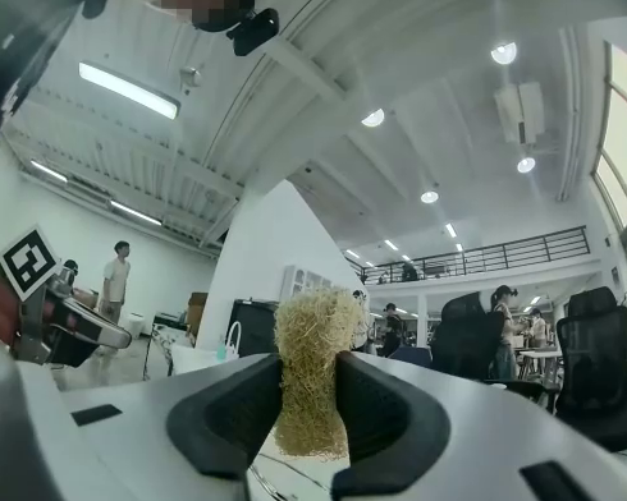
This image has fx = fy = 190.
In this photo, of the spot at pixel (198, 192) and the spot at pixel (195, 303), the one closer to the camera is the spot at pixel (195, 303).
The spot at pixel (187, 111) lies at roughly 1.53 meters from the camera.
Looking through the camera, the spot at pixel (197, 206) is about 3.29 meters away.
